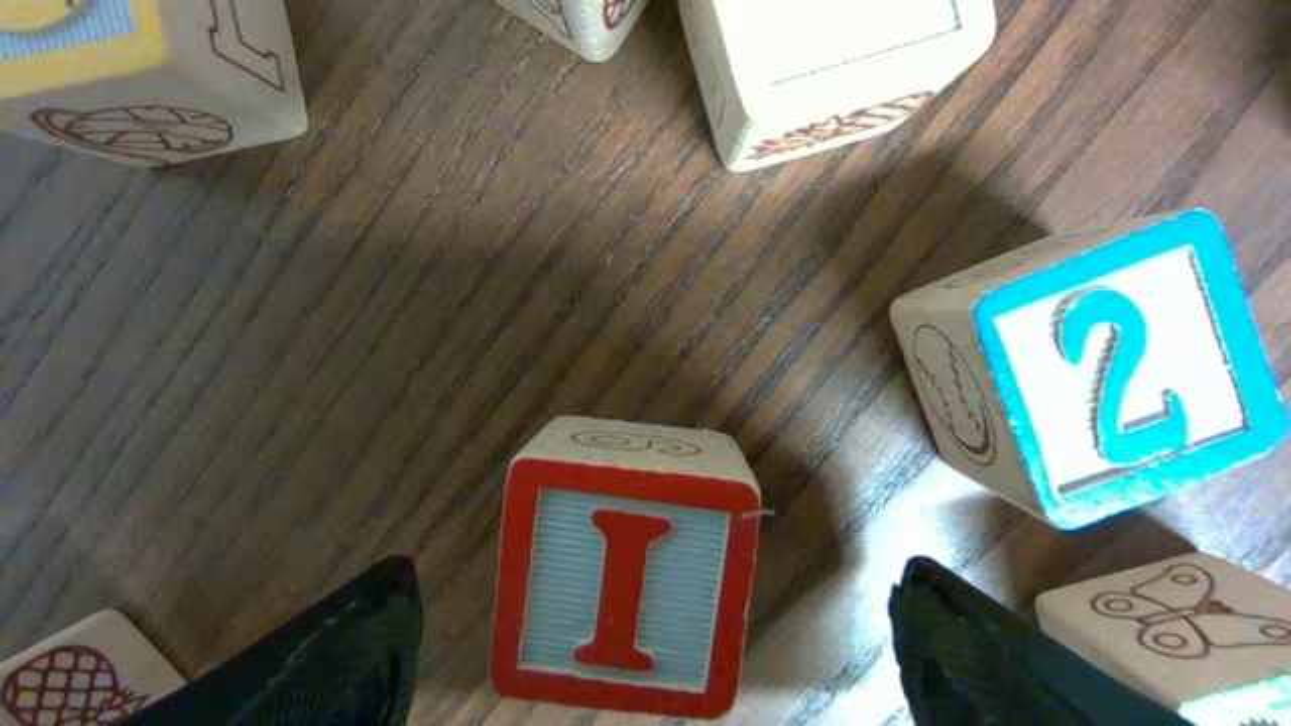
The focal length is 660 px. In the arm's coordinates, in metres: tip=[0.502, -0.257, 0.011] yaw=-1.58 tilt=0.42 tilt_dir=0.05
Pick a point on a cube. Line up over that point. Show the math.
Cube: pixel (146, 81)
Going straight down, the gripper lands at: (643, 595)
Error right in the image ≈ -0.061 m
Error up in the image ≈ 0.066 m
Image right, in the arm's axes = (cos(yaw), sin(yaw)) = (cos(-1.58), sin(-1.58)) = (-0.009, -1.000)
Image up, in the arm's axes = (-sin(yaw), cos(yaw)) = (1.000, -0.009)
Move = error right × image right + error up × image up = -0.061 × (-0.009, -1.000) + 0.066 × (1.000, -0.009) = (0.067, 0.060) m
Goal = tip + move = (0.502, -0.257) + (0.067, 0.060) = (0.569, -0.197) m
Distance to move = √(0.067² + 0.060²) = 0.090 m
Lined up already (within 0.02 m)? 0.090 ≥ 0.02, so no
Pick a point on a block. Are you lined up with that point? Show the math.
Block: pixel (634, 501)
Going straight down, the gripper lands at: (643, 595)
Error right in the image ≈ -0.001 m
Error up in the image ≈ 0.018 m
Image right, in the arm's axes = (cos(yaw), sin(yaw)) = (cos(-1.58), sin(-1.58)) = (-0.009, -1.000)
Image up, in the arm's axes = (-sin(yaw), cos(yaw)) = (1.000, -0.009)
Move = error right × image right + error up × image up = -0.001 × (-0.009, -1.000) + 0.018 × (1.000, -0.009) = (0.018, 0.001) m
Goal = tip + move = (0.502, -0.257) + (0.018, 0.001) = (0.520, -0.256) m
Distance to move = √(0.018² + 0.001²) = 0.018 m
Lined up (within 0.02 m)? 0.018 < 0.02, so yes
